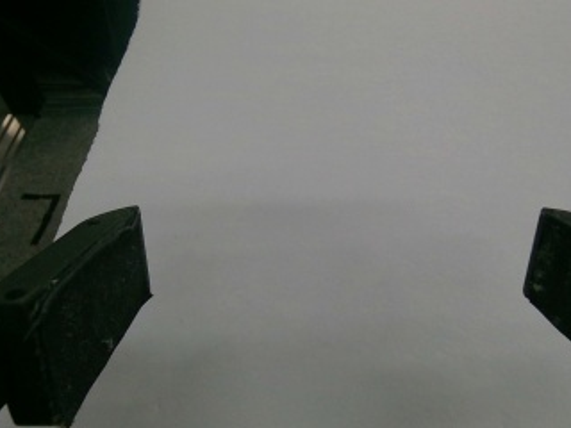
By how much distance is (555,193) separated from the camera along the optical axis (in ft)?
0.568

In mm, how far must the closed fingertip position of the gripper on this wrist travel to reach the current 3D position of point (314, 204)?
58

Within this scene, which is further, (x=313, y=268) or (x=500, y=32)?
(x=500, y=32)

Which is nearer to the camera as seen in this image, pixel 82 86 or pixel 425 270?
pixel 425 270

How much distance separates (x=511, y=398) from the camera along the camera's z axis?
12.0cm

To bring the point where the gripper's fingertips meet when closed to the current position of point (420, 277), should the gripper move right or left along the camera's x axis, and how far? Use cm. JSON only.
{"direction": "right", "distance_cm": 3.9}

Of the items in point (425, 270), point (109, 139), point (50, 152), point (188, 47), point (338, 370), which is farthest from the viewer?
point (50, 152)

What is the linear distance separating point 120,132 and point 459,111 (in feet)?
0.592

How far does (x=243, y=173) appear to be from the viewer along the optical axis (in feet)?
0.592

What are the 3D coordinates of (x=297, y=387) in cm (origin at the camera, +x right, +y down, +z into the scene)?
(0.4, 5.5, 12.3)

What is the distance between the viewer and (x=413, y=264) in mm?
150

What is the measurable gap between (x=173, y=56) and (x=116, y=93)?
1.84 inches

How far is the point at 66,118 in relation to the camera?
1.392m

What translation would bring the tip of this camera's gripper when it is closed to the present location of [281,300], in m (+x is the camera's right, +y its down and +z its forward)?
(-0.015, 0.030, 0.030)

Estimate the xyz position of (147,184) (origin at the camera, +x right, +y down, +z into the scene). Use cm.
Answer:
(-6.2, -1.3, 17.7)

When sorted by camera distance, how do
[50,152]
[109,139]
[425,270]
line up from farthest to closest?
[50,152] → [109,139] → [425,270]

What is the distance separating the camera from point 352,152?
18.9 centimetres

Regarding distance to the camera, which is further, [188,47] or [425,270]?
[188,47]

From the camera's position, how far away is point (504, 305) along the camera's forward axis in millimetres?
140

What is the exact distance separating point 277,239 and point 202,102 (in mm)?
100

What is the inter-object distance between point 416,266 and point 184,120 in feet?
0.448

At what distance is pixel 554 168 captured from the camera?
183 millimetres

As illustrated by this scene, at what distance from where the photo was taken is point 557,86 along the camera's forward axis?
22.6 cm

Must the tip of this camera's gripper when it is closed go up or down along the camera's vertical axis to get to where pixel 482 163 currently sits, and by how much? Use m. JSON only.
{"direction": "up", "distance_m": 0.027}

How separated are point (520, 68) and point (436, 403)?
21.6 cm

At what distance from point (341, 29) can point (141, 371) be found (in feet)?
0.793

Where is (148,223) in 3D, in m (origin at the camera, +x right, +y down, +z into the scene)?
(-0.057, 0.004, 0.163)
